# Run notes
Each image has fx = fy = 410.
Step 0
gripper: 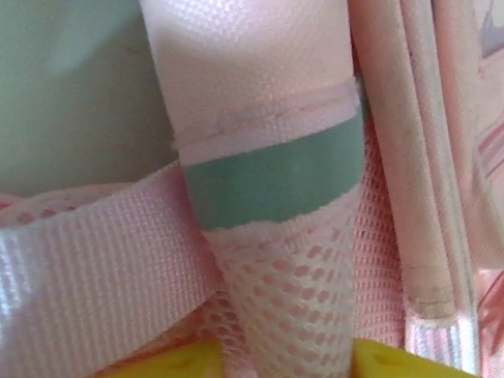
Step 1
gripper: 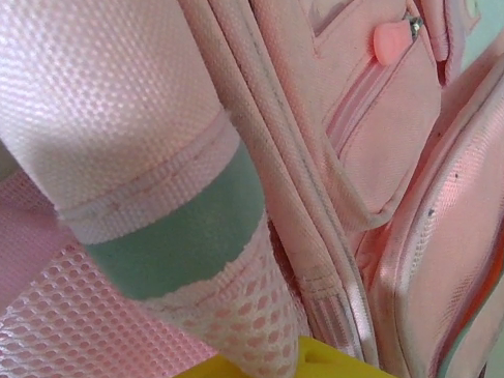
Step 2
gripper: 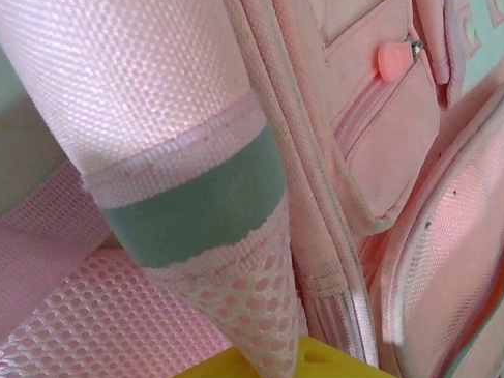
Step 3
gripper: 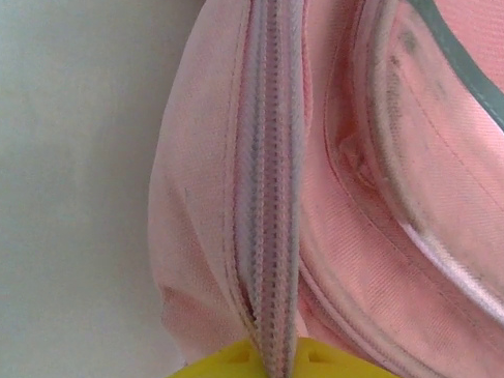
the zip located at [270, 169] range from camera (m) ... 0.072
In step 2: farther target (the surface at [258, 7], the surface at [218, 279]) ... surface at [258, 7]
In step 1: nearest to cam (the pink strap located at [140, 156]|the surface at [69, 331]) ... pink strap located at [140, 156]
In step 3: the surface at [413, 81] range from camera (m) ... 0.109
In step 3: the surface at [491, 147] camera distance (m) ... 0.128
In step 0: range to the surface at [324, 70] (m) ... 0.064
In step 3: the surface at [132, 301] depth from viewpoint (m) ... 0.172
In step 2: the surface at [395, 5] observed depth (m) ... 0.156
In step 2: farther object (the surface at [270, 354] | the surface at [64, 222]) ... surface at [64, 222]
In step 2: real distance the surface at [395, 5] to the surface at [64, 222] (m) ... 0.140
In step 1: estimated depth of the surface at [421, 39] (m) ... 0.171
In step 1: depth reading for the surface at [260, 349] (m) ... 0.064
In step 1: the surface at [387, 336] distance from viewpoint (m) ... 0.137
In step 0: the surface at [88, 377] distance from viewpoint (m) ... 0.074
